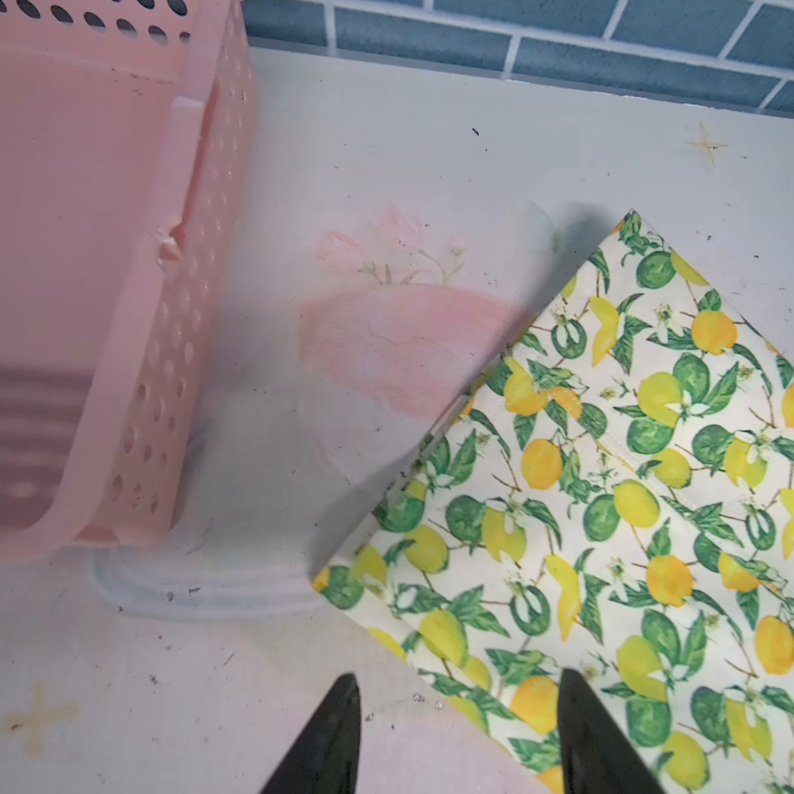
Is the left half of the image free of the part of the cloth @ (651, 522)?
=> Yes.
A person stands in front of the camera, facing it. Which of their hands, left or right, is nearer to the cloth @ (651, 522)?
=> Left.
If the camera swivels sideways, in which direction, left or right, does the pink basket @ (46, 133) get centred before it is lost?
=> Left.
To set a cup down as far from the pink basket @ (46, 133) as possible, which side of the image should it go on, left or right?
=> Right.
